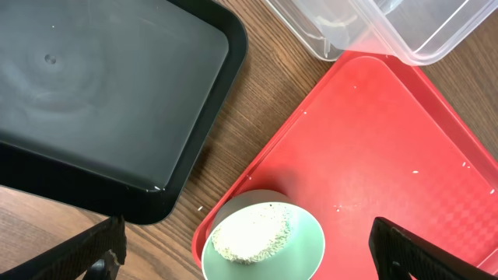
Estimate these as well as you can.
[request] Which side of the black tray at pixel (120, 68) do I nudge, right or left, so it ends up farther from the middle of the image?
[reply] Right
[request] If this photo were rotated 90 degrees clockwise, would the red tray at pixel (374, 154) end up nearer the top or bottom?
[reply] Bottom
